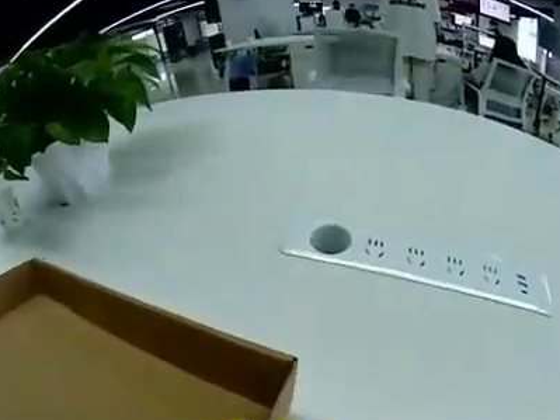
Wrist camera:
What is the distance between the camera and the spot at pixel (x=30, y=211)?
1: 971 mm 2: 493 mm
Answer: 2
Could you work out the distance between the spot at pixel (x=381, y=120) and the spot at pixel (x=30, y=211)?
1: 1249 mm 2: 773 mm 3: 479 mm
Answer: 2
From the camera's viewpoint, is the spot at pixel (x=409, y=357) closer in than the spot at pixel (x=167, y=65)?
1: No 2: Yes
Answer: 2
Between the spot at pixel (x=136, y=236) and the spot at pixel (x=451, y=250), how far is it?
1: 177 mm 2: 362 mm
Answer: 2
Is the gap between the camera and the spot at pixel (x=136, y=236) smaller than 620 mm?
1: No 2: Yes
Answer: 2
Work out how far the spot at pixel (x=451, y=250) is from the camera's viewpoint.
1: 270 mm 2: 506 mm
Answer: 1
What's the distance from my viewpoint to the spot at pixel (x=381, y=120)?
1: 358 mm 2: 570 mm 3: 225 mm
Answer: 2
